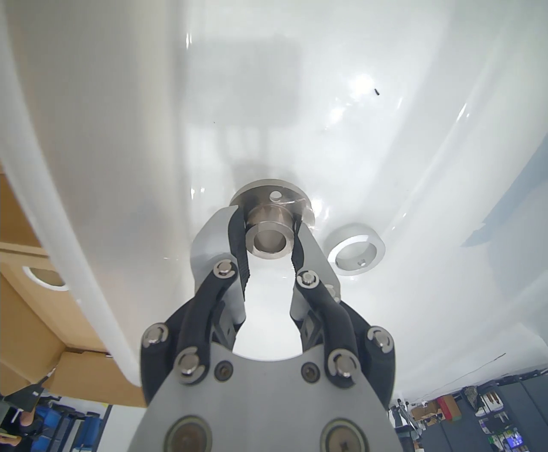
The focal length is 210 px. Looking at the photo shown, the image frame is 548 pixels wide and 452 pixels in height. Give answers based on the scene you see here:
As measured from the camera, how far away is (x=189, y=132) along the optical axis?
5.07 inches

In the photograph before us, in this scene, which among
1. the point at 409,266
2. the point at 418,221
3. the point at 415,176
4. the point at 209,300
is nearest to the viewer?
the point at 209,300

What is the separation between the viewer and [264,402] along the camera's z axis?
0.05m

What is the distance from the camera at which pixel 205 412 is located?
50mm

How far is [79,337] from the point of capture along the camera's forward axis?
0.29m

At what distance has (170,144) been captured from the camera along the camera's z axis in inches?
5.22

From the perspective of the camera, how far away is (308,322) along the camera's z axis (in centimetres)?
8.6

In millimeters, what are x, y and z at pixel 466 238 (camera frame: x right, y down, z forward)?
(197, 9, 191)

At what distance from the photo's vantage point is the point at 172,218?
0.17m

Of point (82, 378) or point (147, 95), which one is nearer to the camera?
point (147, 95)

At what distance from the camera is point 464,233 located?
0.611 feet

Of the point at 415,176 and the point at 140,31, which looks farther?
the point at 415,176

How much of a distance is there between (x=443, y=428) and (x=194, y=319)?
6028 millimetres

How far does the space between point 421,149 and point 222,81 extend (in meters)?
0.14

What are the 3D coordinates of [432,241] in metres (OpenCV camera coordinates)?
(0.159, 0.012, 0.191)

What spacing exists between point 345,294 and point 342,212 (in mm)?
117

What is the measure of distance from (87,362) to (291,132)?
444 millimetres

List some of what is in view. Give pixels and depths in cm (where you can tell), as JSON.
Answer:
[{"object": "clear shallow plastic tray", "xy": [48, 205]}, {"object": "silver flanged metal bushing", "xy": [274, 191], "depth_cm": 13.1}]
